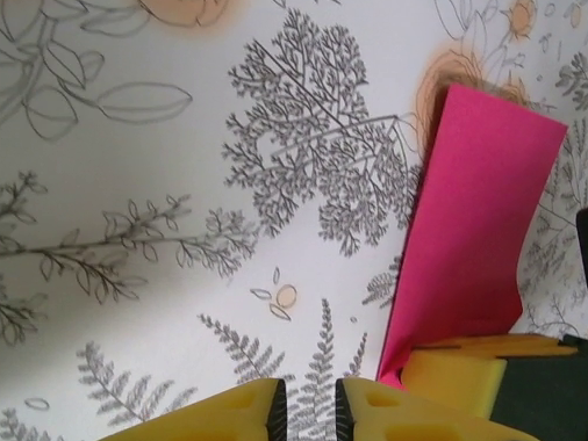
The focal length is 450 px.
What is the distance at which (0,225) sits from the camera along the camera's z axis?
87 mm

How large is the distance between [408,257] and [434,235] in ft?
0.05

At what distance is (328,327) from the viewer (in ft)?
0.49

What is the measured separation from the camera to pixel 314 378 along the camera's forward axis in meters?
0.15

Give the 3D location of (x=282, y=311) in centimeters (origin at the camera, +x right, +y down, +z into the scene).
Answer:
(-0.3, 2.8, 13.7)

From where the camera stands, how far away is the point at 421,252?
171mm

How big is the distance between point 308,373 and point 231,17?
109 millimetres

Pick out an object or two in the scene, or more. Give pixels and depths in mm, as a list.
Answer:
- paper [473, 219]: 187 mm

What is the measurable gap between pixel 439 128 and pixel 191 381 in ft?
0.38

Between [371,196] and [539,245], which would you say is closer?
[371,196]

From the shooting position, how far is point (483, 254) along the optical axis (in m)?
0.20

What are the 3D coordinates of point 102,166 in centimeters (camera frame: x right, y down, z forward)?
(-4.0, -1.1, 9.6)

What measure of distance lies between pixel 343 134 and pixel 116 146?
6.6cm

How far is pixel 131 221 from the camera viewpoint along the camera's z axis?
10.3 centimetres

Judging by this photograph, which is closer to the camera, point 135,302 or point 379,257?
point 135,302

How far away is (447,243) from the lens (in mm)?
181

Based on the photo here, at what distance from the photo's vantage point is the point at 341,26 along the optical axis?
0.413 feet

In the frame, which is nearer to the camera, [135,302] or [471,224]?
[135,302]
